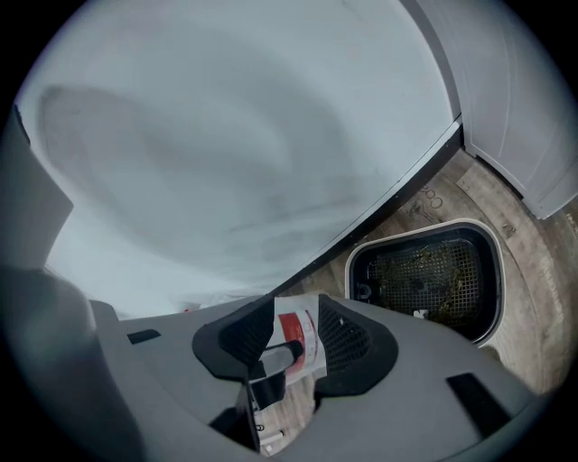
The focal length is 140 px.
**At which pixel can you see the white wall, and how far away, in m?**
<226, 135>, 0.15 metres

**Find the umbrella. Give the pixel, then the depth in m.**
No umbrella in view, so I can't say.

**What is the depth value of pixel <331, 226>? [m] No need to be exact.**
It's about 0.36 metres away.

